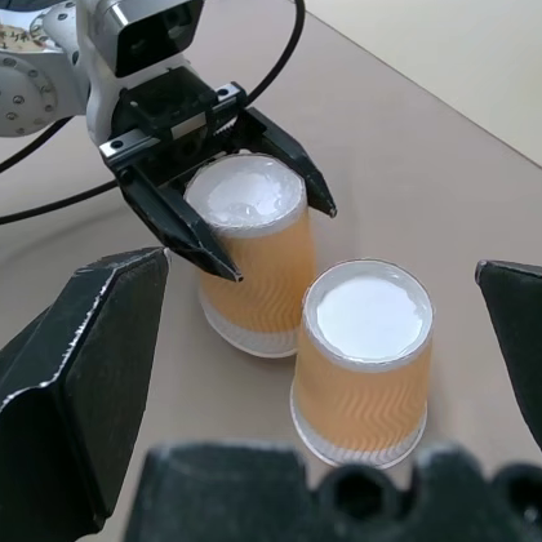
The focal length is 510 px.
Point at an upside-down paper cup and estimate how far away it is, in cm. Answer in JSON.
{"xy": [254, 252], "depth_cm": 23.3}
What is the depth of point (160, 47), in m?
0.226
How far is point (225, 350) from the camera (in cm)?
28.3
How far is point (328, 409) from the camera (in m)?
0.216
